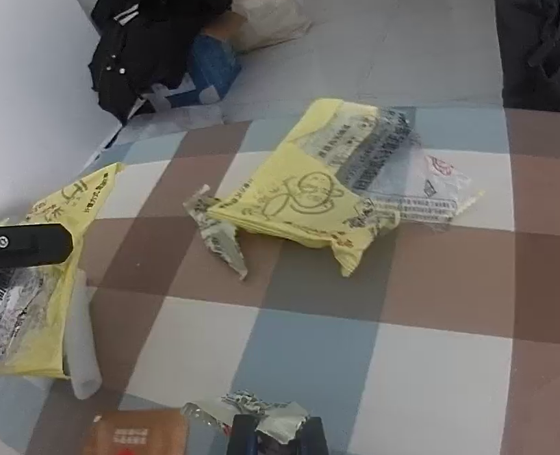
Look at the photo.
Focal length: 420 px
Question: I want to know how far the bag at pixel (15,323) is from the camera. (in cm)
Answer: 16.3 cm.

Question: What is the distance between the camera and the table at pixel (474,323) (cm)?
Answer: 17.5 cm.

Question: Say the depth of the spot at pixel (402,307). (in cm)
Answer: 19.3 cm.

Question: Estimate how far from the lens the spot at pixel (407,429) is. (in cm)
Answer: 15.4 cm.

Question: How far does the blue box at pixel (214,66) lie from the point of view of this shot (cm)?
Answer: 130.8 cm.

Question: How far from the spot at pixel (402,307) is the bag at pixel (15,323) (cm)?
Answer: 18.3 cm.

